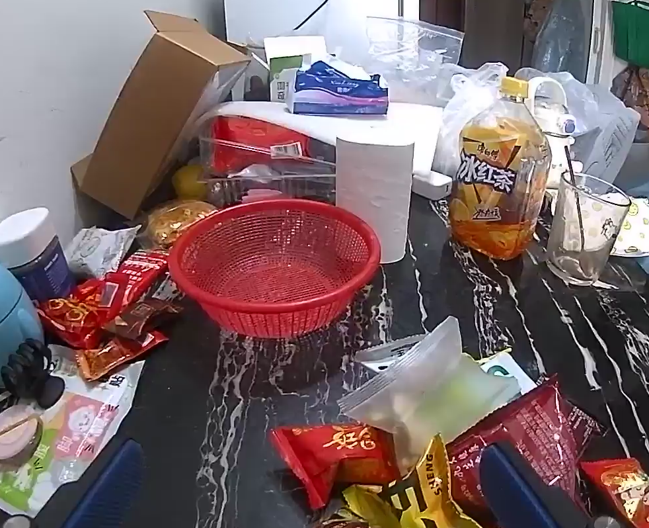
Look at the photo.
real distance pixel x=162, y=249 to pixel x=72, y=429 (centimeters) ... 24.4
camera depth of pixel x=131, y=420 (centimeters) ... 25.3
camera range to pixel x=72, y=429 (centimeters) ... 23.7
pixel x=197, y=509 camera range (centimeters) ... 20.2
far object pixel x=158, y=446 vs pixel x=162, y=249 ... pixel x=162, y=249
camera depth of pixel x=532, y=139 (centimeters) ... 35.9
